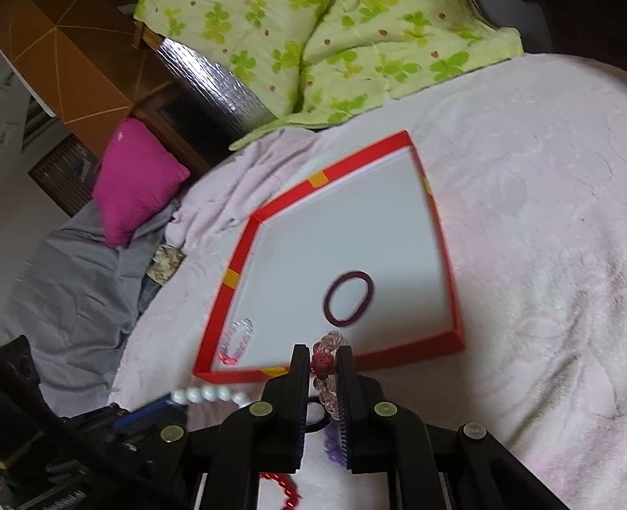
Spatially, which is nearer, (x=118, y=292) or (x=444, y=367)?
(x=444, y=367)

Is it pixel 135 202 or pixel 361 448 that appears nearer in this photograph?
pixel 361 448

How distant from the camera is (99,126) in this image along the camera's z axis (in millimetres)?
824

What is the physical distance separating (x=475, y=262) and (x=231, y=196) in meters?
0.53

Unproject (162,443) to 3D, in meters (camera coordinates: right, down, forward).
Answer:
(-0.041, 0.050, 0.058)

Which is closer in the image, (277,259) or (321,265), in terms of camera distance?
(321,265)

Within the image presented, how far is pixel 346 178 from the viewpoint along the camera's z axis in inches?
14.80

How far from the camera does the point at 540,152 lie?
0.690 feet

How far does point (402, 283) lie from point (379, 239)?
0.194ft

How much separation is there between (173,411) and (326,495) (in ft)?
0.37

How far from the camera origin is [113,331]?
2.142 ft

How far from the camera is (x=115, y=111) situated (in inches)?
30.75

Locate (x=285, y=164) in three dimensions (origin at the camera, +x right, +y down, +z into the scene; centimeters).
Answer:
(-5.8, -18.8, 58.0)

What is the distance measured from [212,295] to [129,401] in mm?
281

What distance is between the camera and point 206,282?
1.557 feet

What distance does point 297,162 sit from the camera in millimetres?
580

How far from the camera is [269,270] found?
35.8cm

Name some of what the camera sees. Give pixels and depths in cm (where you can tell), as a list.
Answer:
- dark ring bracelet (349,297)
- rose bead (324,361): 12.6 cm
